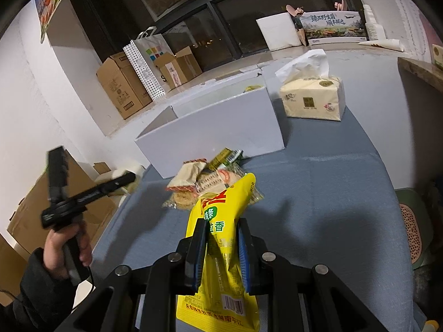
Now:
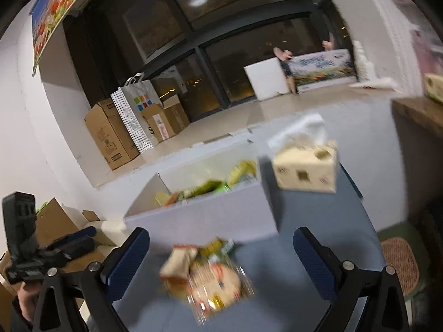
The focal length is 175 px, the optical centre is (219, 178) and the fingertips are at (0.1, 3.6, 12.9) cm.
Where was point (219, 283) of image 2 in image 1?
[226, 186]
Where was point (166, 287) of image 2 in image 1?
[172, 199]
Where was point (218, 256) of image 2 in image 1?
[226, 165]
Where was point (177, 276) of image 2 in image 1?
[185, 184]
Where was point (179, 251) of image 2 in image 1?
[188, 165]
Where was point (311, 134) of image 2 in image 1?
[316, 66]
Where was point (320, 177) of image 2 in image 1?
[325, 103]
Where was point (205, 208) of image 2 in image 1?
[212, 114]
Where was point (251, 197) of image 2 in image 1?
[257, 101]
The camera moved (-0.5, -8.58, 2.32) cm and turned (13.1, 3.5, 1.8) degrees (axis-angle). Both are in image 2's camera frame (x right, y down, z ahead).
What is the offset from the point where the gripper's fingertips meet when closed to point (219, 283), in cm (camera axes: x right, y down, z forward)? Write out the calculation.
In image 1: (226, 186)
Lens distortion: too large to triangulate
Depth by eye ≈ 22.3 cm
Right of the camera ≈ 0.1 cm
Down from the camera ≈ 15.4 cm
Offset = (right, down, depth) − fingertips = (0.1, 15.4, 22.3) − (0.1, 3.6, 12.9) = (0.0, 11.8, 9.4) cm
Between the fingers? no
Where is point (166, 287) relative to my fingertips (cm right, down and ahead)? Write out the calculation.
In image 1: (172, 199)
Lens distortion: too large to triangulate
Depth by eye ≈ 26.0 cm
Right of the camera ≈ -9.6 cm
Down from the camera ≈ 19.6 cm
Offset = (right, down, depth) − fingertips = (-9.6, 19.6, 26.0) − (0.1, 3.6, 12.9) = (-9.7, 16.0, 13.1) cm
Between the fingers? no
